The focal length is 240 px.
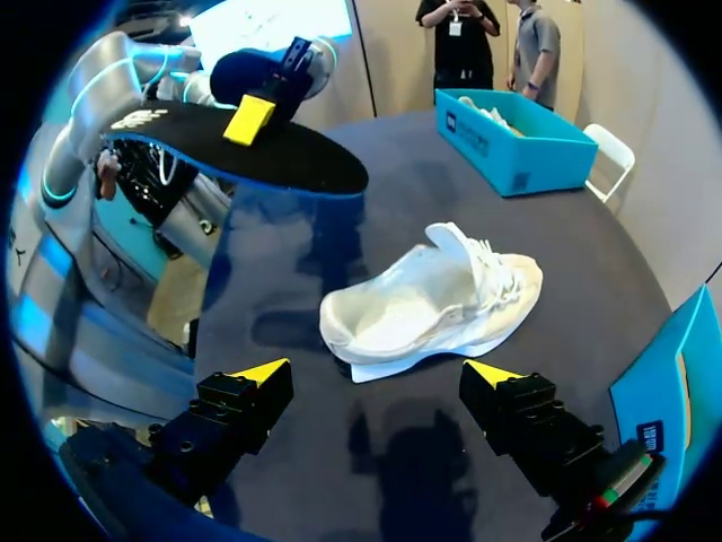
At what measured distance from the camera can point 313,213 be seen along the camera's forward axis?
0.47 m

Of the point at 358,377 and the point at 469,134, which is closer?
the point at 358,377

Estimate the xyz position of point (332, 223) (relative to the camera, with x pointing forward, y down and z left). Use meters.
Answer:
(0.440, -0.104, 0.086)

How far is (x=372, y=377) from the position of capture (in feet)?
0.88

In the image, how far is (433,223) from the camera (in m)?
0.40

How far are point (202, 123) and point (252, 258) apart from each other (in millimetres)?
350

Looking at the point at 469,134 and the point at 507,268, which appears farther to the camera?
the point at 469,134

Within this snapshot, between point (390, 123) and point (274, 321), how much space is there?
2.379ft

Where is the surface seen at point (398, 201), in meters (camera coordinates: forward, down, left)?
(0.448, -0.149, -0.042)

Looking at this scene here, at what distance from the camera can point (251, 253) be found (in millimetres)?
432

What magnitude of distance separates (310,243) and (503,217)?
36.3 cm

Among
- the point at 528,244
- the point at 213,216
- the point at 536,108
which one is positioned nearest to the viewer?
the point at 528,244

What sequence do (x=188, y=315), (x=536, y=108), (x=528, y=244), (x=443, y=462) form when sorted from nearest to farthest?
1. (x=443, y=462)
2. (x=528, y=244)
3. (x=536, y=108)
4. (x=188, y=315)

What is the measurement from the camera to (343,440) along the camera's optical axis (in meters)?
0.23

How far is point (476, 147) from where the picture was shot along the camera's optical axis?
0.44m

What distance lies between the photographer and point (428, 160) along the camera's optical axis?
0.52 meters

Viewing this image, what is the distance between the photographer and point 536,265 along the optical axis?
10.23 inches

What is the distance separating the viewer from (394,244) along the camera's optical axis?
1.276ft

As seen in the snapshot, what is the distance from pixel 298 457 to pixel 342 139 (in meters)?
0.81

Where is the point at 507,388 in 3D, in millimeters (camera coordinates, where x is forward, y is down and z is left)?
(68, 39, -46)

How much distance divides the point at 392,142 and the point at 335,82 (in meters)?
1.35

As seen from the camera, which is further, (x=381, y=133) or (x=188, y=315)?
(x=188, y=315)

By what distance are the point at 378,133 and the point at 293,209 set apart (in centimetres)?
39.4
